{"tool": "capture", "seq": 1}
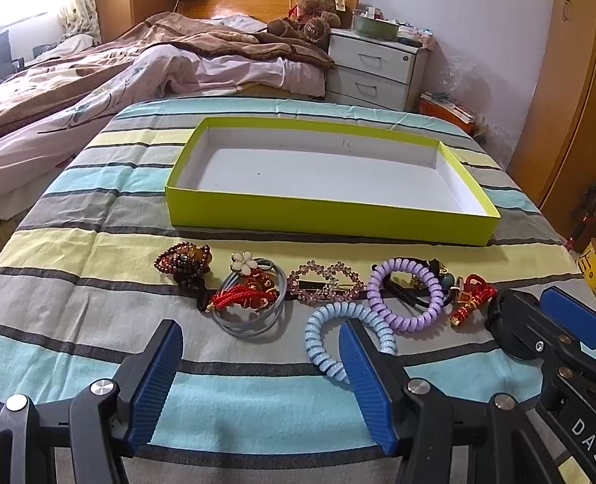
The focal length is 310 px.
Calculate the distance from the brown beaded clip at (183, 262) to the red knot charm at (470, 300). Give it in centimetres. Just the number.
18.7
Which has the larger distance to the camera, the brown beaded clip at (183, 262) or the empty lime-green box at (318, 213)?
empty lime-green box
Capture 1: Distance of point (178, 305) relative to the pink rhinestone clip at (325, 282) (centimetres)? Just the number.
9.2
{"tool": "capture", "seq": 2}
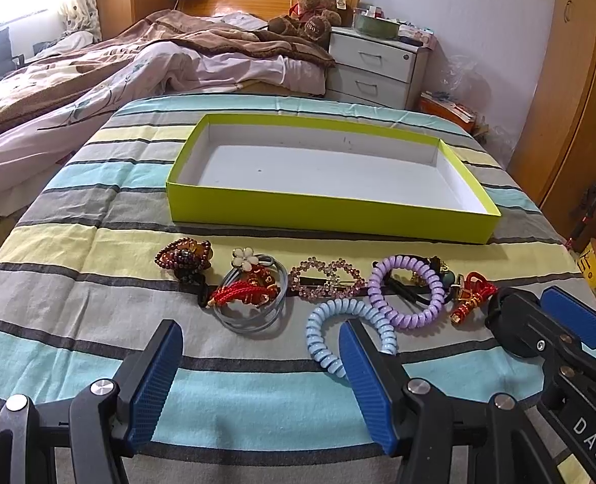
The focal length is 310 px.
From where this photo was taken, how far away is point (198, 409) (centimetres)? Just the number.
13.0
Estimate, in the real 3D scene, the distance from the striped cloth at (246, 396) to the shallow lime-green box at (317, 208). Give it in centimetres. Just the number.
13.3
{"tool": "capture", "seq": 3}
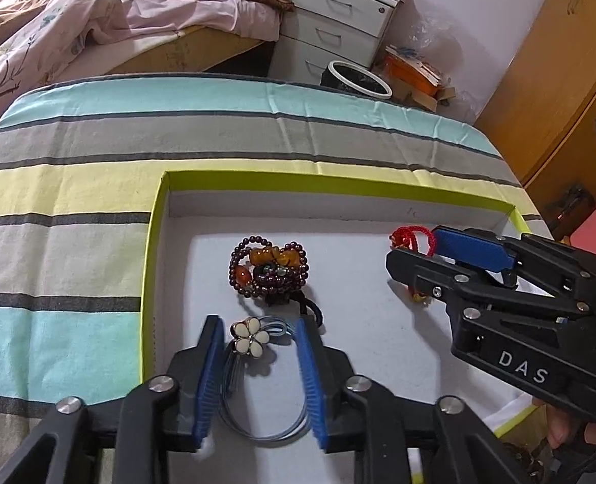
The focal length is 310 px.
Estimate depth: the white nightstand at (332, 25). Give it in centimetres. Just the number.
95.5
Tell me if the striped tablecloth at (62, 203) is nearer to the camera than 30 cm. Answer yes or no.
Yes.
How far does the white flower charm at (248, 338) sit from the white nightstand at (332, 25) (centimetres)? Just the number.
119.5
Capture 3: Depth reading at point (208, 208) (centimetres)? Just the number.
15.9
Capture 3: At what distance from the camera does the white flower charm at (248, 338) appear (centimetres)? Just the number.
11.9
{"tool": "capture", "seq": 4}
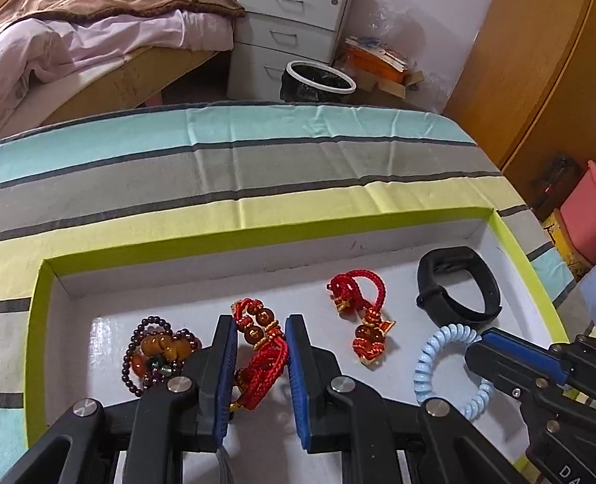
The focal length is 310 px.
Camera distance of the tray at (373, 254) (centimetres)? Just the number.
17.9
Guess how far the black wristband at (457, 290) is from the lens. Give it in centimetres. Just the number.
18.4
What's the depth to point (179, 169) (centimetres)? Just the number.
19.1
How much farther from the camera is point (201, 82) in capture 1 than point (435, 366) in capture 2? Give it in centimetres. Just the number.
67.8
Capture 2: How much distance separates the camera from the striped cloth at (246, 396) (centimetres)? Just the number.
14.0
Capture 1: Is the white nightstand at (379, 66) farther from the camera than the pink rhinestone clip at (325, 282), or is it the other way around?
white nightstand
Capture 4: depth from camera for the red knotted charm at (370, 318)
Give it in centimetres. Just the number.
14.4
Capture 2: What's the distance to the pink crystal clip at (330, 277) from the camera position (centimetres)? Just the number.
19.5
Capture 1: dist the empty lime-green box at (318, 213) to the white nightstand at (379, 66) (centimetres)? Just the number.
122.2
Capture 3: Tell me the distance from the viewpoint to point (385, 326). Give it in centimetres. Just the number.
15.8
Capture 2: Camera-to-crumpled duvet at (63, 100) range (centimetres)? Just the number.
59.0
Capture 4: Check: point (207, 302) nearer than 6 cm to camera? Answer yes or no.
No.
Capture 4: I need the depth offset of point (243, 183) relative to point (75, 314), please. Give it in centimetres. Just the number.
8.0
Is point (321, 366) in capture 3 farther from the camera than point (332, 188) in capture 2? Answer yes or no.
No.
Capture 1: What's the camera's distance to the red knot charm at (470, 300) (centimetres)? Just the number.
18.5
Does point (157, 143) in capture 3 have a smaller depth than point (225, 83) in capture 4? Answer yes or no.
Yes.
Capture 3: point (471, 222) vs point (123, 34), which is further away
point (123, 34)
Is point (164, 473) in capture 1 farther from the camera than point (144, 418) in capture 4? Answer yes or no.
Yes.
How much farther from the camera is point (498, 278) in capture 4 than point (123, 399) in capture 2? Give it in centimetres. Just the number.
13.5
